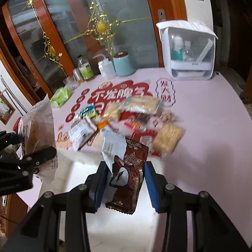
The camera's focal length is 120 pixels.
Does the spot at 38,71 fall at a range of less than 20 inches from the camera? no
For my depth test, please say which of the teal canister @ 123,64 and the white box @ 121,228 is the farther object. teal canister
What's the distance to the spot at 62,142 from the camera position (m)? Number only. 0.441
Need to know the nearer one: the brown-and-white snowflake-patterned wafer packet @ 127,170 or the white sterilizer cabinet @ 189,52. brown-and-white snowflake-patterned wafer packet
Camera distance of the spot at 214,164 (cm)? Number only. 25.4
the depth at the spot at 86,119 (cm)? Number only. 43.4
